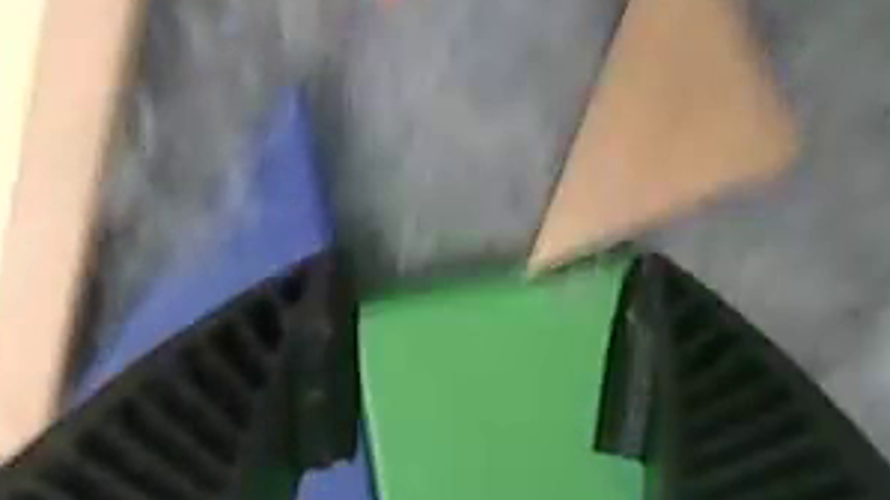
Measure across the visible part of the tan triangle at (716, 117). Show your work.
True span ≈ 2.4 cm
Opposite edges: (600, 73), (797, 149)
Span in the image = √((797 - 600)² + (149 - 73)²) = 211 px
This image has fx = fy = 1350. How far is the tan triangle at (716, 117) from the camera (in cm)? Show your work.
Distance from the camera = focal length · true span / span in the image = 1350 · 2.4 / 211 = 15.4 cm
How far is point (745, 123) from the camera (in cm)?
15.6
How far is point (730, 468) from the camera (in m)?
0.10
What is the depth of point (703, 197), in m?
0.17
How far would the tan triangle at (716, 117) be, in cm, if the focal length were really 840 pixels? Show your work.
Distance from the camera = focal length · true span / span in the image = 840 · 2.4 / 211 = 9.6 cm
